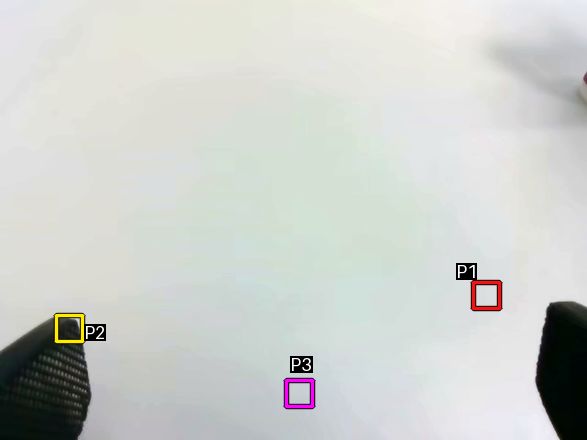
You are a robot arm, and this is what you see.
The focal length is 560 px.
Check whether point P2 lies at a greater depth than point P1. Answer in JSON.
{"estimate": false}
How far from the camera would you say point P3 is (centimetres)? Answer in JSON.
{"estimate_cm": 35.7}
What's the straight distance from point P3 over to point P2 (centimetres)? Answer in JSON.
{"estimate_cm": 26.4}
